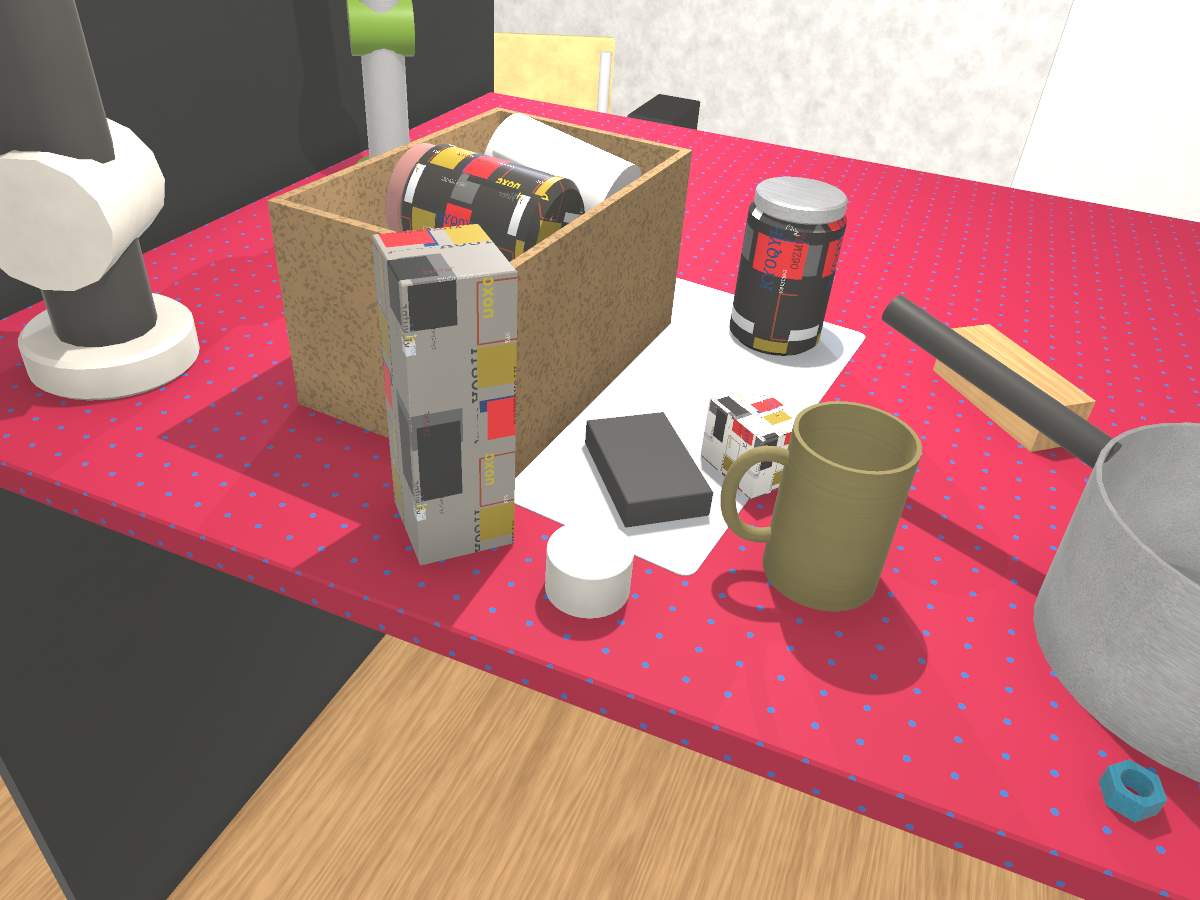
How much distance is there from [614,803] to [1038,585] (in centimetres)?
101.0

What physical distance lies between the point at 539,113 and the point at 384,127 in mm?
441

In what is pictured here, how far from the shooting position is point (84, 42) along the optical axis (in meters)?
0.634

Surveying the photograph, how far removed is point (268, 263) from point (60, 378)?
28.4cm

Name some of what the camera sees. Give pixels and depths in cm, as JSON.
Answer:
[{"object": "cylinder", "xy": [588, 569], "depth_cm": 55.2}]

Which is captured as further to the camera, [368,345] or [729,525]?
[368,345]

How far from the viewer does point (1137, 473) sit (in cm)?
59.5

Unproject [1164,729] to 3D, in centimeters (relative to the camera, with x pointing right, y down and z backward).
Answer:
(30.8, 15.2, -49.4)

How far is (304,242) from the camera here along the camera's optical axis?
0.639m

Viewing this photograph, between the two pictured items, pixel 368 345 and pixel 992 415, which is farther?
pixel 992 415

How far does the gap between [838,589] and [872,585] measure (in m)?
0.028

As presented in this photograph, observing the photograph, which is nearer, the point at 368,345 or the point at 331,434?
the point at 368,345

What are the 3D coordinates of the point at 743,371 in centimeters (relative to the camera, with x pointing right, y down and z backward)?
(13.0, -7.1, -82.3)

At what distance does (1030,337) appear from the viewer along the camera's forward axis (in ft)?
3.013

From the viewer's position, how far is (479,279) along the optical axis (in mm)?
491

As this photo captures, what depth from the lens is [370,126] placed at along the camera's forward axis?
3.505ft

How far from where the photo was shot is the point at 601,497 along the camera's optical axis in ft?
2.172

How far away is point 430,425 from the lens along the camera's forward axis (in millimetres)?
532
